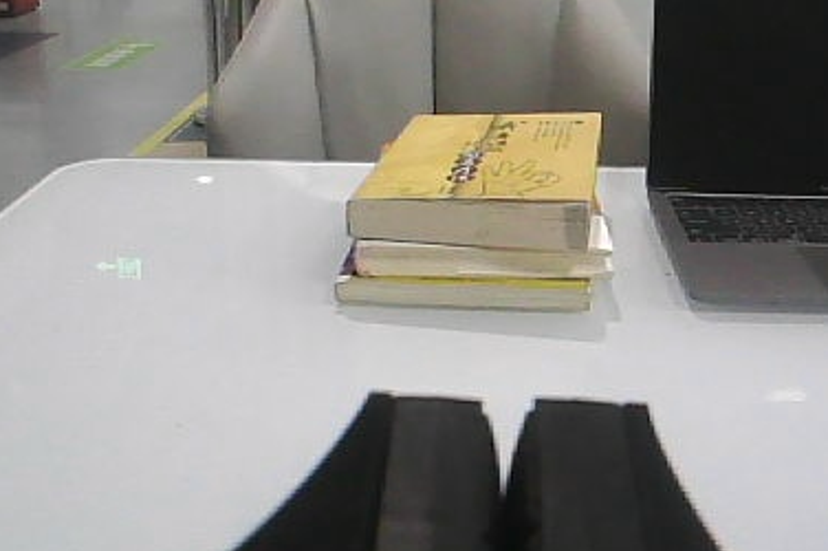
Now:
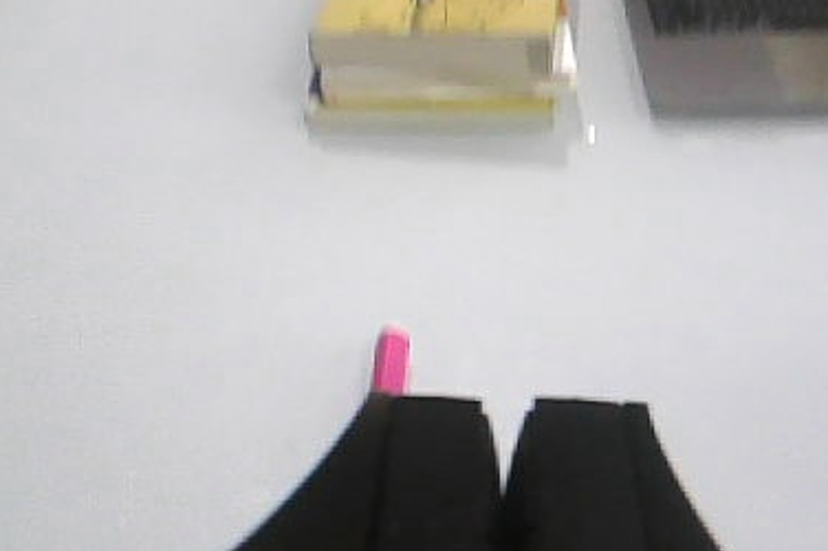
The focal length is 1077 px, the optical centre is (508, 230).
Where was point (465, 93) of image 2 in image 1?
[500, 271]
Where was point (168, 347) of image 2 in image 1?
[167, 477]
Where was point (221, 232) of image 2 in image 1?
[237, 383]
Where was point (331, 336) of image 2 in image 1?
hidden
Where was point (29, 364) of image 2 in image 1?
[12, 488]
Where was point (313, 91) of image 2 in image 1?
[346, 271]
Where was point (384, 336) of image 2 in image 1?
hidden
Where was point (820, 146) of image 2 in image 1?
out of view
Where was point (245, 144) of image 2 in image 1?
[271, 314]
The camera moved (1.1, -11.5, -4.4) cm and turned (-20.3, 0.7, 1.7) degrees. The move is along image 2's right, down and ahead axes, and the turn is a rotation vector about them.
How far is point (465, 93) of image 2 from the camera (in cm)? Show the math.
In image 1: (500, 271)
Lens distortion: small
Corrected for the turn = (500, 271) rotated by (20.3, -0.7, -1.7) degrees = (481, -122)
Shift in y = -122 − 93 = -215 px
Pixels from centre = -122 − 230 = -352 px
Depth = (focal length × move down − pixels from centre × move ahead) ÷ shift = (1077 × (-11.5) − (-352) × (-4.4)) ÷ (-215) = (-12385.5 − 1548.8) ÷ (-215) = -13934.3 ÷ (-215) = 64.8 cm
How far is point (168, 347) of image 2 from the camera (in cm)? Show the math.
In image 1: (167, 477)
Lens distortion: small
Corrected for the turn = (167, 477) rotated by (20.3, -0.7, -1.7) degrees = (161, 101)
Shift in y = 101 − 347 = -246 px
Pixels from centre = 101 − 230 = -129 px
Depth = (focal length × move down − pixels from centre × move ahead) ÷ shift = (1077 × (-11.5) − (-129) × (-4.4)) ÷ (-246) = (-12385.5 − 567.6) ÷ (-246) = -12953.1 ÷ (-246) = 52.7 cm
